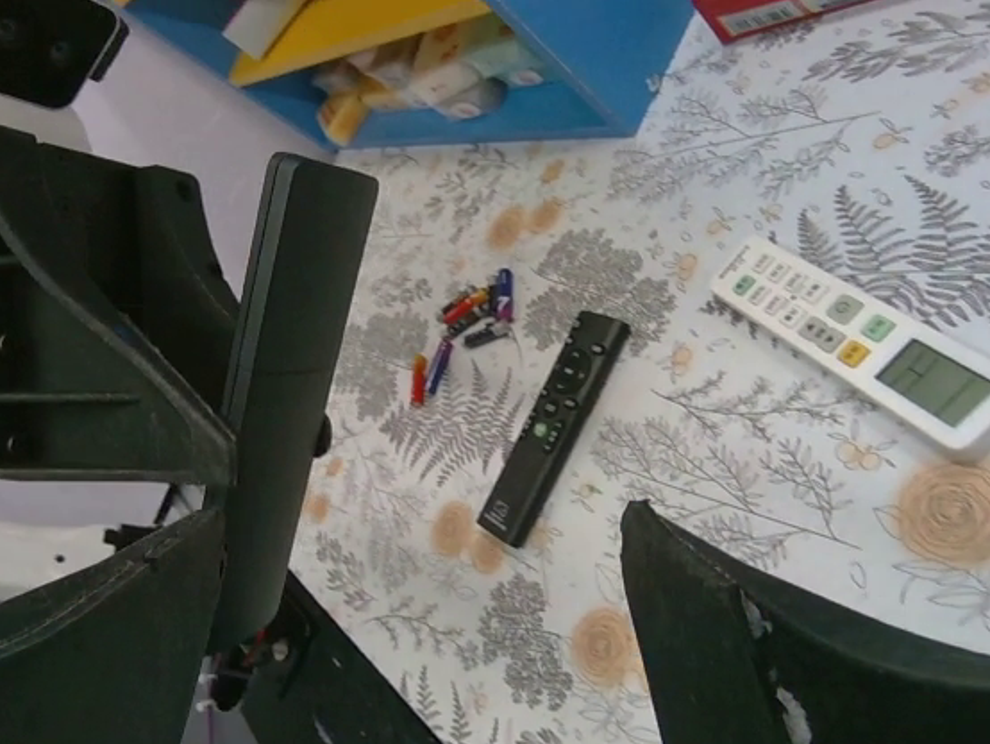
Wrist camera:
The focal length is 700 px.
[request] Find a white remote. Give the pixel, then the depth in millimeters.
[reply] column 856, row 337, 303 millimeters
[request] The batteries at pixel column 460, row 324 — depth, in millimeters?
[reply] 543 millimeters
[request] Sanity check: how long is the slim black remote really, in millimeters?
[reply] 148 millimeters
